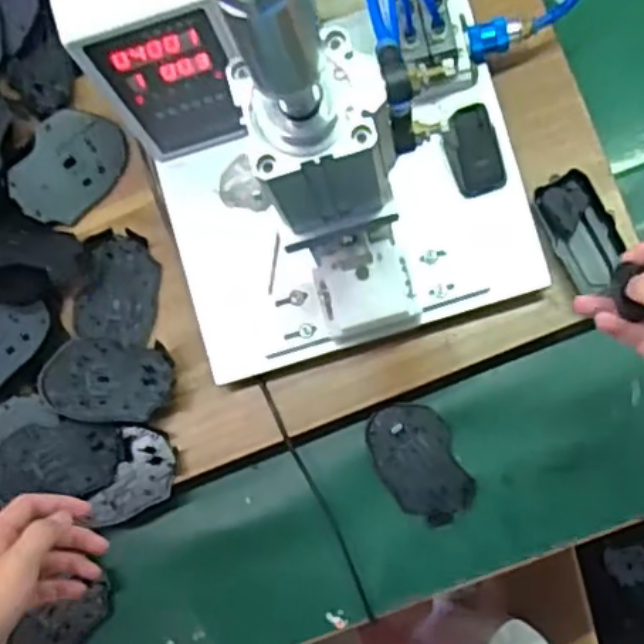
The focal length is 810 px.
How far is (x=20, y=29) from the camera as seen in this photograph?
85.2 cm

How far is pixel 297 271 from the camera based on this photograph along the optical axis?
73.3cm

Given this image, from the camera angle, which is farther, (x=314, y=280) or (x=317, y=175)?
(x=314, y=280)

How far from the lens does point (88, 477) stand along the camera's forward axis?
2.448 feet

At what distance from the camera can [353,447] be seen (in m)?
0.740

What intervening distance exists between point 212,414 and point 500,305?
277 millimetres

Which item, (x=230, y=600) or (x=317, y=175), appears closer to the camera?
(x=317, y=175)

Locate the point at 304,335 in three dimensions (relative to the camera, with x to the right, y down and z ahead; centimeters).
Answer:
(-1.4, 1.6, 71.6)

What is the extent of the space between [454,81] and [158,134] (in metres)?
0.256

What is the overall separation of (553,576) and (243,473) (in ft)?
1.659

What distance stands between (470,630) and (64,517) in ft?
2.406

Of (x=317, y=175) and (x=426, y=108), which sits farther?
(x=426, y=108)

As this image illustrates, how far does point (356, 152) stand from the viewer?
1.383 ft

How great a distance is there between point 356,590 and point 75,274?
1.261 feet

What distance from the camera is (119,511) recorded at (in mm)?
740

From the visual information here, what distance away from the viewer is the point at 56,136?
0.813 meters

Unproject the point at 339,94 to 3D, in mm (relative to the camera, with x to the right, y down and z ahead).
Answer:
(10, -105, 428)

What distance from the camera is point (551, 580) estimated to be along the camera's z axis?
1019mm

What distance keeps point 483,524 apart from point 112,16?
0.487 meters

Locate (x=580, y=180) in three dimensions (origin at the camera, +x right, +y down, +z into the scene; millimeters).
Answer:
(224, -115, 721)

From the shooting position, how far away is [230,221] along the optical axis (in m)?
0.755
